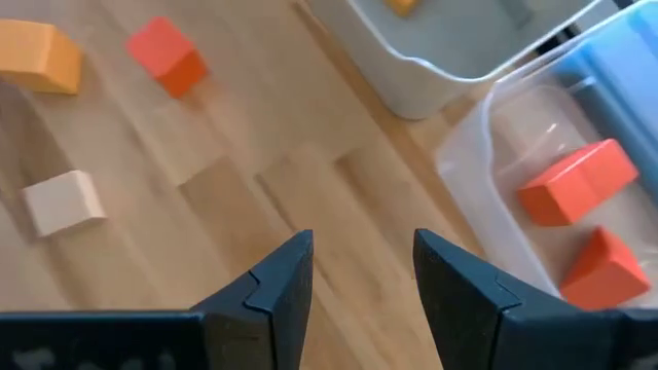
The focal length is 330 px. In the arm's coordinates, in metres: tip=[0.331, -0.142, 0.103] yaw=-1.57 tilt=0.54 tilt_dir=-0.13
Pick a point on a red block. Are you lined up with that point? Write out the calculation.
Red block: pixel (592, 174)
Spot straight below the gripper: (339, 244)
Error right in the image ≈ 0.158 m
Error up in the image ≈ 0.043 m
Image right, in the arm's axes = (cos(yaw), sin(yaw)) = (cos(-1.57), sin(-1.57)) = (0.001, -1.000)
Image up, in the arm's axes = (-sin(yaw), cos(yaw)) = (1.000, 0.001)
Move = error right * image right + error up * image up = 0.158 * (0.001, -1.000) + 0.043 * (1.000, 0.001) = (0.043, -0.158) m
New position = tip + move = (0.331, -0.142) + (0.043, -0.158) = (0.374, -0.300) m
Distance to move = sqrt(0.043^2 + (-0.158)^2) = 0.164 m
Lined up (within 0.02 m)? 0.164 >= 0.02, so no
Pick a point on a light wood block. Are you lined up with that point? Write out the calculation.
Light wood block: pixel (63, 198)
Spot straight below the gripper: (339, 244)
Error right in the image ≈ -0.163 m
Error up in the image ≈ 0.026 m
Image right, in the arm's axes = (cos(yaw), sin(yaw)) = (cos(-1.57), sin(-1.57)) = (0.001, -1.000)
Image up, in the arm's axes = (-sin(yaw), cos(yaw)) = (1.000, 0.001)
Move = error right * image right + error up * image up = -0.163 * (0.001, -1.000) + 0.026 * (1.000, 0.001) = (0.026, 0.163) m
New position = tip + move = (0.331, -0.142) + (0.026, 0.163) = (0.357, 0.021) m
Distance to move = sqrt(0.026^2 + 0.163^2) = 0.165 m
Lined up (within 0.02 m)? 0.165 >= 0.02, so no
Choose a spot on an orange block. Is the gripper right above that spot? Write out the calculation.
Orange block: pixel (160, 47)
Spot straight below the gripper: (339, 244)
Error right in the image ≈ -0.107 m
Error up in the image ≈ 0.113 m
Image right, in the arm's axes = (cos(yaw), sin(yaw)) = (cos(-1.57), sin(-1.57)) = (0.001, -1.000)
Image up, in the arm's axes = (-sin(yaw), cos(yaw)) = (1.000, 0.001)
Move = error right * image right + error up * image up = -0.107 * (0.001, -1.000) + 0.113 * (1.000, 0.001) = (0.113, 0.107) m
New position = tip + move = (0.331, -0.142) + (0.113, 0.107) = (0.444, -0.035) m
Distance to move = sqrt(0.113^2 + 0.107^2) = 0.156 m
Lined up (within 0.02 m)? 0.156 >= 0.02, so no
